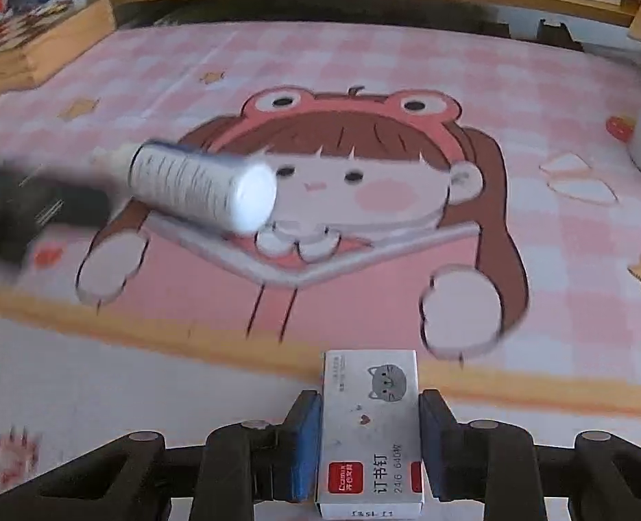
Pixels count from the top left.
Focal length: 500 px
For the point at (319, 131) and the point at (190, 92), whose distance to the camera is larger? Depth comparison of the point at (319, 131) and the point at (190, 92): the farther is the point at (190, 92).
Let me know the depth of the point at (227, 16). The camera is separated from the point at (227, 16) by 0.507 meters.
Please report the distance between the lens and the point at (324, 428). The z-distance from the camera to the point at (324, 428) is 0.130 meters.
